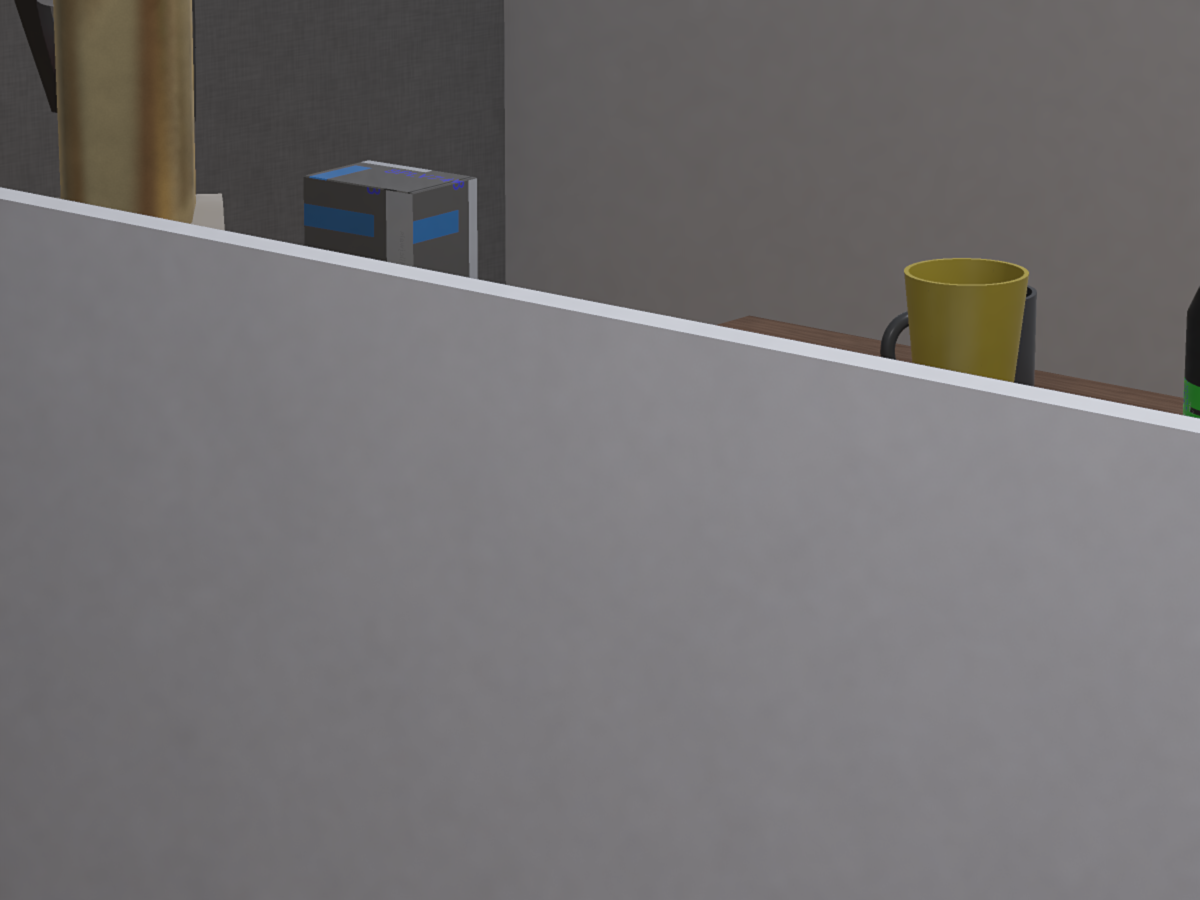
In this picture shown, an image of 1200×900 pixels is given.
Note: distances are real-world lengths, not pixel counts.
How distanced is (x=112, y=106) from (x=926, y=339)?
616mm

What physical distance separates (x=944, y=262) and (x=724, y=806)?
0.858m

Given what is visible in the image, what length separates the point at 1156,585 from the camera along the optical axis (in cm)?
177.8

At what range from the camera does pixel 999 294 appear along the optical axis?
2.687 meters

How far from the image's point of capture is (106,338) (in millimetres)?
2178

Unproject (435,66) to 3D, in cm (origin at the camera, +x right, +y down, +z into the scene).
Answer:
(-25.9, -60.4, 658.7)

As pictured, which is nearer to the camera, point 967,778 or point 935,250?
point 967,778

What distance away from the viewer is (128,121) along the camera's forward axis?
92.58 inches

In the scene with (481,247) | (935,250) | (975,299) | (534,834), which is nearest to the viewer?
(534,834)

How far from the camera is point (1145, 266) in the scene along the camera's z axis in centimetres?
584.9

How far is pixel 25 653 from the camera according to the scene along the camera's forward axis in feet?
7.454

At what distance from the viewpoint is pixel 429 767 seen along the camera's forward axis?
2.087m

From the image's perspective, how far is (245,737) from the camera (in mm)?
2171

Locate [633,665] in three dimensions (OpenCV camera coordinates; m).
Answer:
(0.016, 0.102, 1.983)

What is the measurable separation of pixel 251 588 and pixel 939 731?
43.3cm

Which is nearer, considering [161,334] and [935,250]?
[161,334]

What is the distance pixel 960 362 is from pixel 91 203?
616mm

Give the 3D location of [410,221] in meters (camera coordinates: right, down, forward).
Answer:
(-0.119, -0.144, 2.635)

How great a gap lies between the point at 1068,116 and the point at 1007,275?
3.199 meters

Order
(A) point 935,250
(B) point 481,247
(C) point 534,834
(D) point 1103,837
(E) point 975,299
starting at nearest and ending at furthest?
(D) point 1103,837 < (C) point 534,834 < (E) point 975,299 < (A) point 935,250 < (B) point 481,247

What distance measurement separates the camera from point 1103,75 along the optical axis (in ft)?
19.156

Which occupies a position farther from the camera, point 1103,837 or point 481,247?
point 481,247

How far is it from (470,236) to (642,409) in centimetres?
75.2
